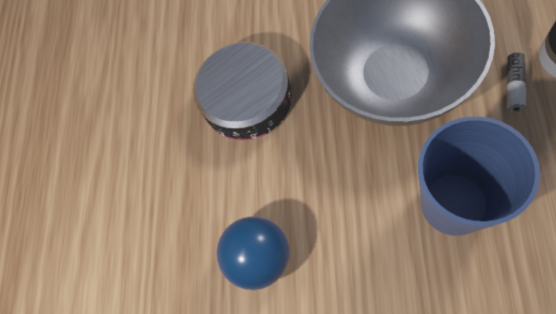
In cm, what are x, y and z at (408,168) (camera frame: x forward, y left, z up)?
(40.2, -11.1, -1.0)

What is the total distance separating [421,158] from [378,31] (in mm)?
175

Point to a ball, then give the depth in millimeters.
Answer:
(252, 253), 341 millimeters

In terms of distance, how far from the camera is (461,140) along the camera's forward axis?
1.122 feet

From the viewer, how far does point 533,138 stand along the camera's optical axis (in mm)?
394

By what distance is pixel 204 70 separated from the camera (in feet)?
1.409

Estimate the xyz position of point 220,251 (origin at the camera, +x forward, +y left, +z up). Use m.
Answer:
(0.354, 0.043, -0.070)

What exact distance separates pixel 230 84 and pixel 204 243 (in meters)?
0.139

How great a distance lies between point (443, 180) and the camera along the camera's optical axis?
38.9cm

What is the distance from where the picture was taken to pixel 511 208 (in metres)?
0.315

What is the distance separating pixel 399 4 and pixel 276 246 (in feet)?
0.812

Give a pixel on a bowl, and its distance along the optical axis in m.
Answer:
[401,44], 0.441 m

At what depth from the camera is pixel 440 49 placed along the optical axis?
1.405 feet

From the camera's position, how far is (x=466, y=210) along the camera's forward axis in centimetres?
37.8

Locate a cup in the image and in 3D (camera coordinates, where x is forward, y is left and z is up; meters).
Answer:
(475, 175), at (0.377, -0.158, -0.015)

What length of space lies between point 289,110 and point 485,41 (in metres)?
0.174

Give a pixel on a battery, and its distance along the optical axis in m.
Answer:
(516, 82), 0.399 m

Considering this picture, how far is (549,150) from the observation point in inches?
15.27
